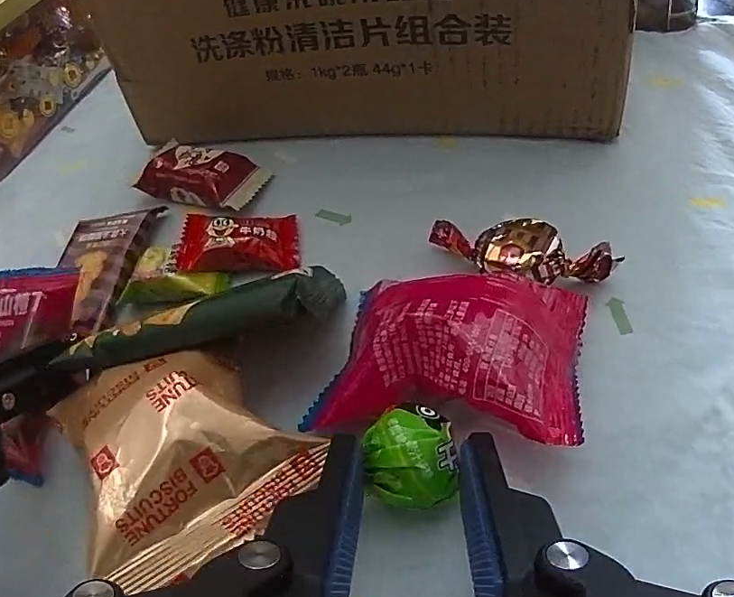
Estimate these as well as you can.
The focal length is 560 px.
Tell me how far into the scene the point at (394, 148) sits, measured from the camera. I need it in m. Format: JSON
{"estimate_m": 0.232}
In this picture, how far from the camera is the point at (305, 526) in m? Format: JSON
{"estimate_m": 0.087}
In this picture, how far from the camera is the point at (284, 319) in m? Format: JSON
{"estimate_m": 0.135}
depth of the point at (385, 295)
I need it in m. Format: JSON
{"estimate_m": 0.146}
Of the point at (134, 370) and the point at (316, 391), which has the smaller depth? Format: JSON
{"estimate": "point at (134, 370)"}
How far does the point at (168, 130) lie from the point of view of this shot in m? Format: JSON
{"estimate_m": 0.257}
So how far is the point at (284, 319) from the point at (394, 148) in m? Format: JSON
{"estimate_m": 0.123}
